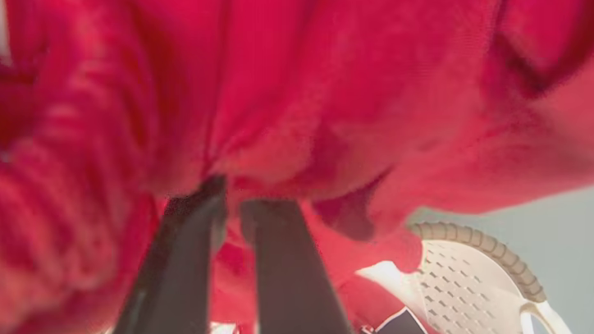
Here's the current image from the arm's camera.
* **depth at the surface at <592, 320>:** 46.5 centimeters
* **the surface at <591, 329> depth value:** 46.4 centimeters
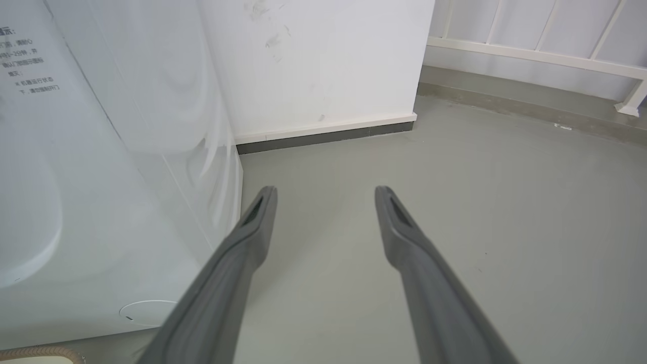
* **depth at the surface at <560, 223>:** 65.1 centimeters
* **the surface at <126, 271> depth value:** 33.6 centimeters
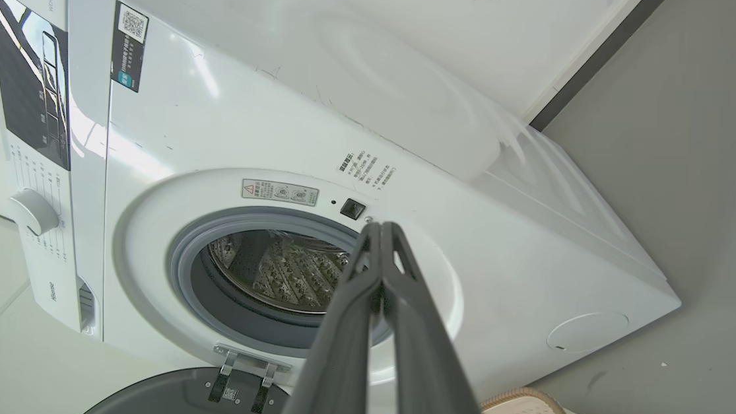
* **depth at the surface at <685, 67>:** 57.8 centimeters
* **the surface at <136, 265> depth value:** 45.8 centimeters
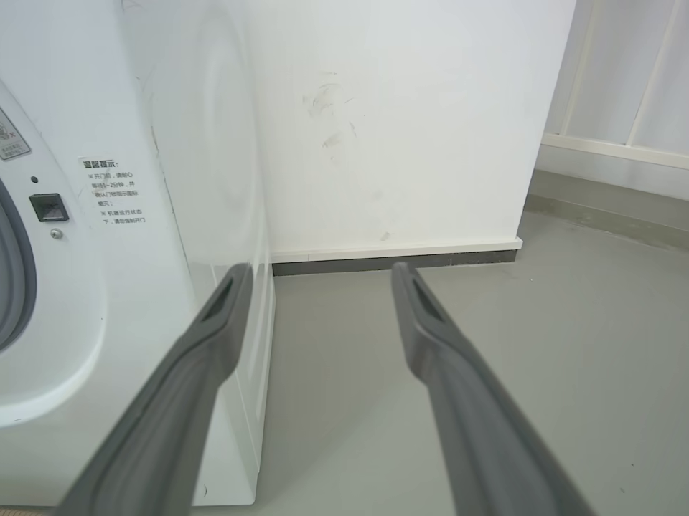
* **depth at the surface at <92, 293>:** 29.5 centimeters
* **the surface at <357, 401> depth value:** 66.8 centimeters
